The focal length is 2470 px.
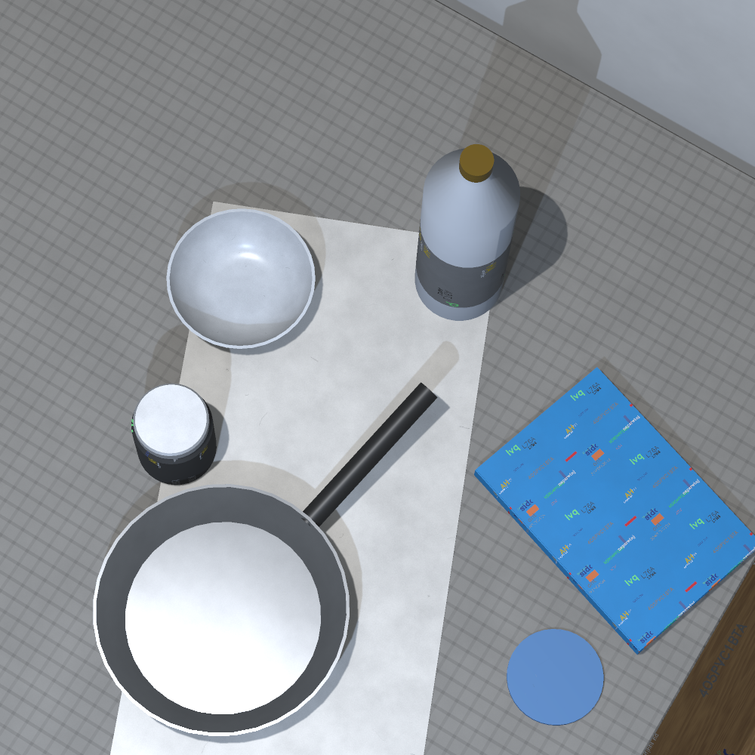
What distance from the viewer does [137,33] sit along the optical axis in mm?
2530

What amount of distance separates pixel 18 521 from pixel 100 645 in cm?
16.2

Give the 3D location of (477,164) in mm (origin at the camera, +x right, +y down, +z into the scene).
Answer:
(87, -186, 2158)

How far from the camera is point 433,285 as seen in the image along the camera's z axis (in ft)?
7.785

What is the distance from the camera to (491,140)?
98.52 inches

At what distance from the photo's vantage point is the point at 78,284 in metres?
2.448

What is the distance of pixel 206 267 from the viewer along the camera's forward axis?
2.448 m

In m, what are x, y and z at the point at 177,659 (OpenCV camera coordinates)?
(-0.189, 0.266, 2.334)

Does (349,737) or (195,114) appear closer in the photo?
(349,737)

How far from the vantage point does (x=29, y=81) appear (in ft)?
8.241

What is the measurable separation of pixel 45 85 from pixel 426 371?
0.491 m

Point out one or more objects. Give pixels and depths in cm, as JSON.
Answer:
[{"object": "book", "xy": [617, 510], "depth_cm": 237.1}, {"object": "pan", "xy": [232, 598], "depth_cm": 235.2}]

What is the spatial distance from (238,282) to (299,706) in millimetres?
436

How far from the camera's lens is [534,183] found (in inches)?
98.00

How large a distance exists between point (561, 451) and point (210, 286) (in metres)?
0.384

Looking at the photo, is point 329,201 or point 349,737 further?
point 329,201

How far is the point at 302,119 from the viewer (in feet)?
8.219
